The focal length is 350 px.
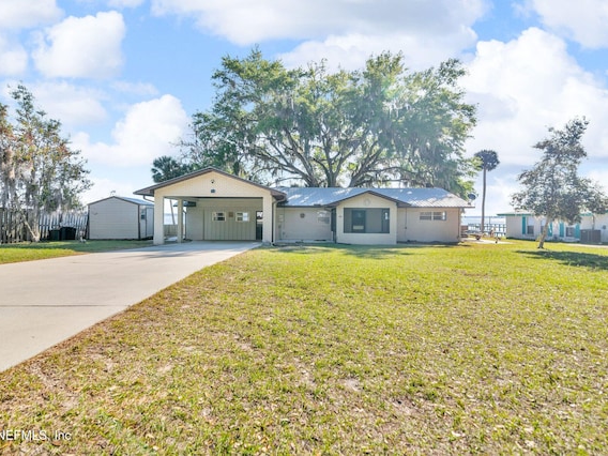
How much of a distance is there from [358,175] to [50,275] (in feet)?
87.9

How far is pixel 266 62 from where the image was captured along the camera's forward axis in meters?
28.3

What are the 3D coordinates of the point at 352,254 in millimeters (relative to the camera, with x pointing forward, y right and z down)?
(13456, 1854, 1000)

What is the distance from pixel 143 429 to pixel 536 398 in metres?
3.08

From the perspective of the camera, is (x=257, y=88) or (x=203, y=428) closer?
(x=203, y=428)

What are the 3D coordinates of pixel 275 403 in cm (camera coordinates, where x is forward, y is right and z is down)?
(277, -22, 138)

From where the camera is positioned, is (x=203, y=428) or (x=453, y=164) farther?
(x=453, y=164)

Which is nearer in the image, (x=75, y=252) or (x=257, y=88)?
(x=75, y=252)

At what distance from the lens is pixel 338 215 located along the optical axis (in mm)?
20149

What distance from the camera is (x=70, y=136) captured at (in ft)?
67.0

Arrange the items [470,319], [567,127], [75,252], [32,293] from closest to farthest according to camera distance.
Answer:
[470,319], [32,293], [75,252], [567,127]

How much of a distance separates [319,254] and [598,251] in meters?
13.2

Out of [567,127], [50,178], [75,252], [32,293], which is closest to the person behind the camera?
[32,293]

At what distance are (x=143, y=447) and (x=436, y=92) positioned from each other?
30.7 metres

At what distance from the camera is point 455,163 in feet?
89.1

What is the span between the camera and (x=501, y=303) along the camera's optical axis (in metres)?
5.96

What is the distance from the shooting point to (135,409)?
8.51 feet

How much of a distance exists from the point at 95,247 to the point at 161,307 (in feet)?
41.3

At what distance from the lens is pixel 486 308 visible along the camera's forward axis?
221 inches

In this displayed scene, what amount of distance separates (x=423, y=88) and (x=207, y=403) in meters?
30.5

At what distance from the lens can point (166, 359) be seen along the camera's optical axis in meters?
3.50

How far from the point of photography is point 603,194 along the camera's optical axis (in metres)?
15.7

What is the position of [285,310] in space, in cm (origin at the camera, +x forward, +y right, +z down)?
(529, -28, 125)
